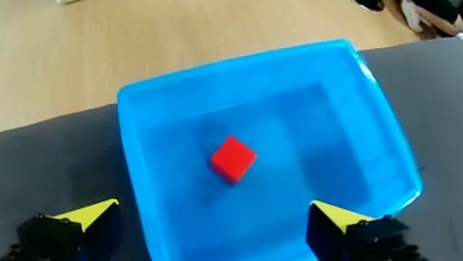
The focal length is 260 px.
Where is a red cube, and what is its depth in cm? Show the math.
Location: (232, 158)
Endpoints: (221, 175), (243, 145)
Apparent size = √((243 - 221)² + (175 - 145)²) = 37 px
Actual size ≈ 3.1 cm
Depth = focal length · actual size / apparent size = 260 · 3.1 / 37 = 21.8 cm
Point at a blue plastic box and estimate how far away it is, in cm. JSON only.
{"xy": [306, 106], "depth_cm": 27.0}
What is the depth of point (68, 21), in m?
1.258
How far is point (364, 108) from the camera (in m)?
0.224
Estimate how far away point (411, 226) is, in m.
0.215
